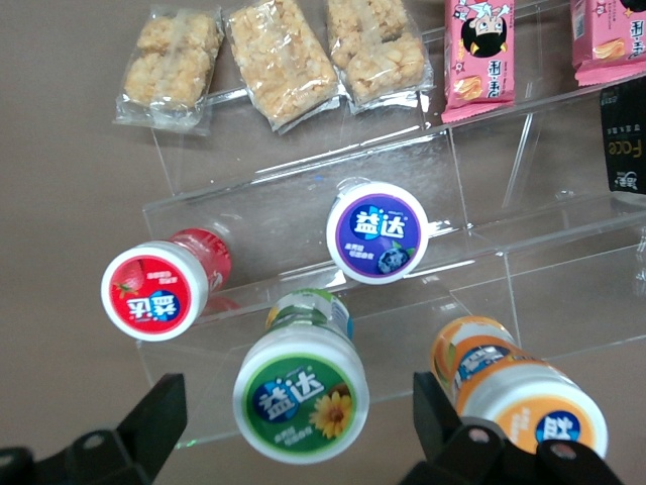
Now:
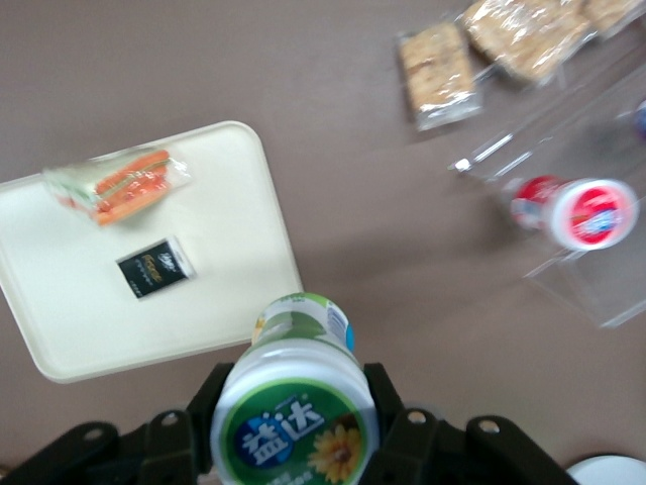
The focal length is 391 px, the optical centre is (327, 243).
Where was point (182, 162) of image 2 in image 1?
out of view
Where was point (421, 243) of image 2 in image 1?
hidden
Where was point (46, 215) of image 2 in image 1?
out of view
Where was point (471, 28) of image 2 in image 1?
[231, 34]
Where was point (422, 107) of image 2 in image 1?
[124, 96]
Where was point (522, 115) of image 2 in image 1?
[272, 161]
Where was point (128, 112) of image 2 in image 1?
out of view
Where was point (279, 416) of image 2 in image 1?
moved
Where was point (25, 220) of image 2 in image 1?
out of view
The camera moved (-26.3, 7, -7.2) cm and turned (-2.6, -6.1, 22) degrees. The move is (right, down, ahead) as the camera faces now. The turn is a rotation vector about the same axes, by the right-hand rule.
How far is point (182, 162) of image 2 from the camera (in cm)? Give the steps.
In image 1: out of view, so can't triangulate
Estimated depth ≈ 46.4 cm
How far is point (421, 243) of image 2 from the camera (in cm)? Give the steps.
In image 1: hidden, so can't triangulate
Estimated depth ≈ 47.7 cm
